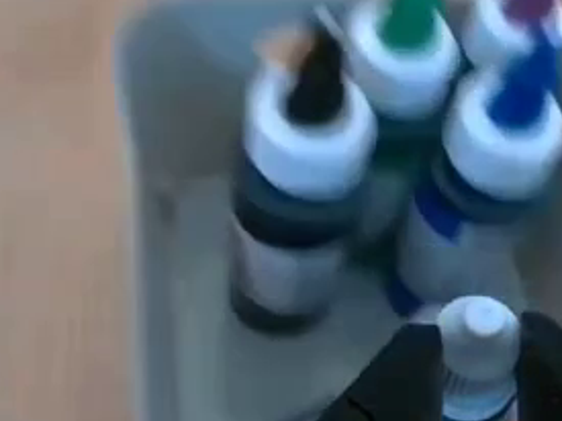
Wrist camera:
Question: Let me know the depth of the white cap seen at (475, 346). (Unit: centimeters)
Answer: Its depth is about 9.5 cm.

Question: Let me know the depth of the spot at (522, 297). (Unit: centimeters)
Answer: Its depth is about 23.2 cm.

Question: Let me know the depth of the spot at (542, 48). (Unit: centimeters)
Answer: Its depth is about 15.1 cm.

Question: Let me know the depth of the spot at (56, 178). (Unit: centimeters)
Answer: Its depth is about 25.5 cm.

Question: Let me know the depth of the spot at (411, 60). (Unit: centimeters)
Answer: Its depth is about 16.1 cm.

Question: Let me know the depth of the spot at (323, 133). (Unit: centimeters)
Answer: Its depth is about 14.7 cm.

